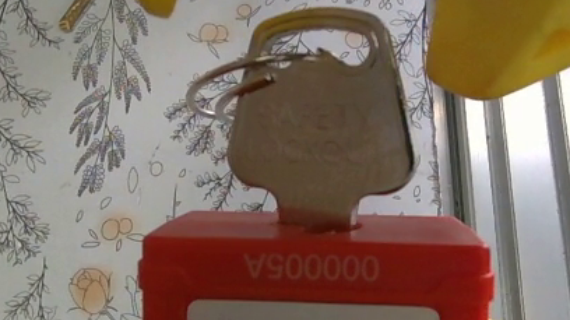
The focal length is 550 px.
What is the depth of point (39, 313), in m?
0.224
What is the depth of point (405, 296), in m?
0.056
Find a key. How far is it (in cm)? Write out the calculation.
Pixel: (319, 133)
Opposite edges: (231, 135), (403, 106)
Size in pixels = sqrt((403 - 231)^2 + (135 - 106)^2) = 174 px
True size: about 2.2 cm
Distance = focal length * true size / size in pixels = 550 * 2.2 / 174 = 7.0 cm
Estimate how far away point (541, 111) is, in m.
0.258
